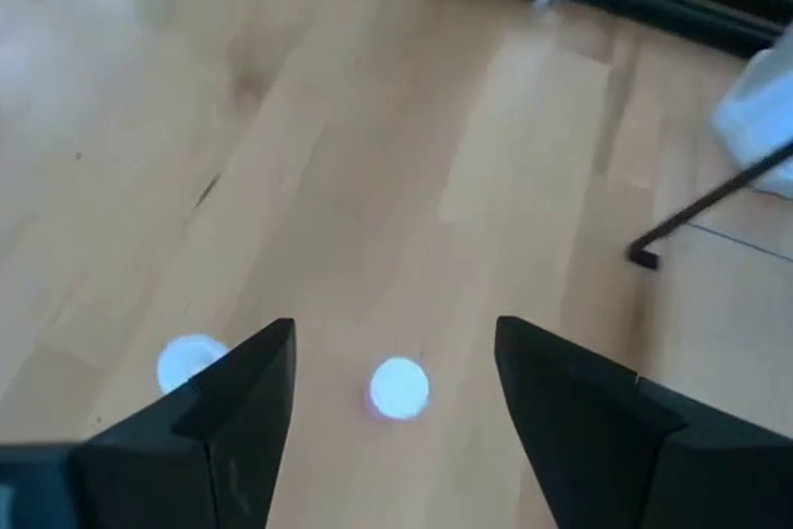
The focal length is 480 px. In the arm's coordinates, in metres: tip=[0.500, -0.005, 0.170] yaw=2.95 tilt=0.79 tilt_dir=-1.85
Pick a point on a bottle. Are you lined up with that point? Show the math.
Bottle: pixel (398, 388)
Going straight down, the gripper lands at: (344, 421)
Gap right in the picture ≈ 0.019 m
Gap up in the picture ≈ 0.008 m
Picture right, in the arm's axes = (cos(yaw), sin(yaw)) = (cos(2.95), sin(2.95)) = (-0.982, 0.190)
Picture up, in the arm's axes = (-sin(yaw), cos(yaw)) = (-0.190, -0.982)
Move = gap right × picture right + gap up × picture up = 0.019 × (-0.982, 0.190) + 0.008 × (-0.190, -0.982) = (-0.020, -0.004) m
Goal = tip + move = (0.500, -0.005) + (-0.020, -0.004) = (0.480, -0.009) m
Distance to move = √((-0.020)² + (-0.004)²) = 0.02040 m
Lined up (within 0.02 m)? 0.02040 ≥ 0.02, so no
